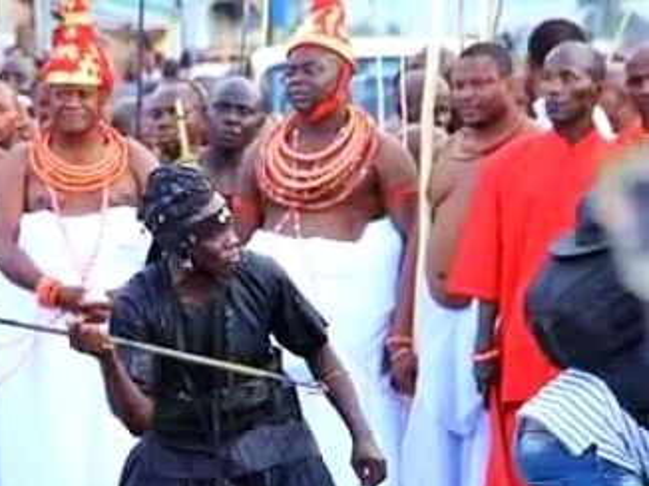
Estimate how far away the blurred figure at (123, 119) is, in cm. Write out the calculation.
Edges: (128, 96), (126, 136)
Physical size ≈ 17.6 cm
Apparent size = √((128 − 126)² + (136 − 96)²) = 40 px
Focal length ≈ 3440 px
Distance = focal length × physical size / apparent size = 3440 × 17.6 / 40 = 1513.6 cm
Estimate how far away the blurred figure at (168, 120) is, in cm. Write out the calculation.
Edges: (174, 81), (174, 161)
Physical size ≈ 32.8 cm
Apparent size = 161 − 81 = 80 px
Distance = focal length × physical size / apparent size = 3440 × 32.8 / 80 = 1410.4 cm
